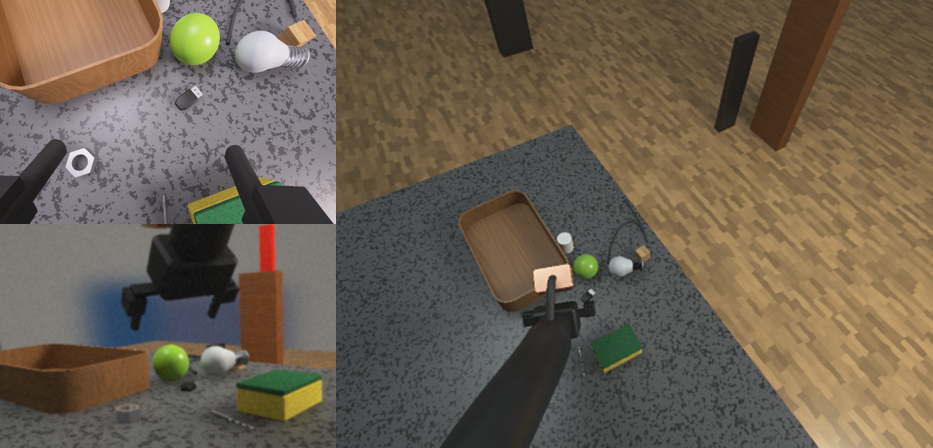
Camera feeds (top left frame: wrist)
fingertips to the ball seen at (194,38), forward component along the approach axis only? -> 11.3 centimetres
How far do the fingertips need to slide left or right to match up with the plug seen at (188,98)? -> right 3.9 centimetres
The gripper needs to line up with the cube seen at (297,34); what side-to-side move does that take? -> right 17.3 centimetres
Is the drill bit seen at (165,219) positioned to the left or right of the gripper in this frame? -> right
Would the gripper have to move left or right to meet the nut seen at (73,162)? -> left
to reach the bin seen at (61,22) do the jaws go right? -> nope
